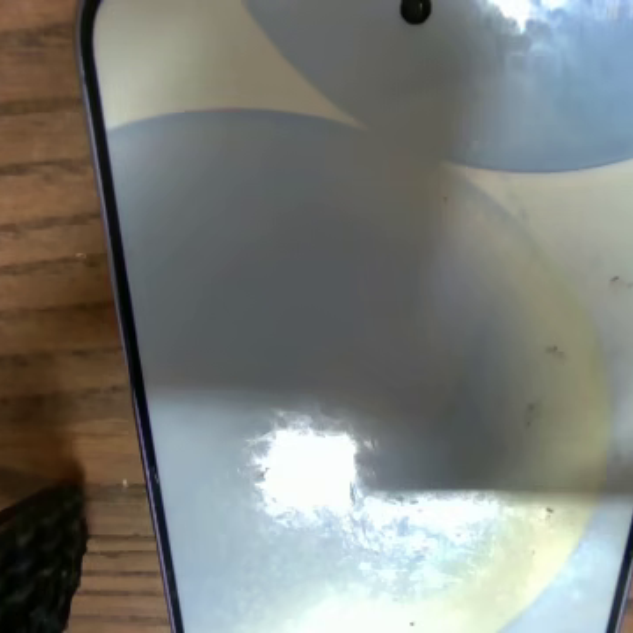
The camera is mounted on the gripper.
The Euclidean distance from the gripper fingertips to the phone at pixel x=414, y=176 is 2.3 inches.
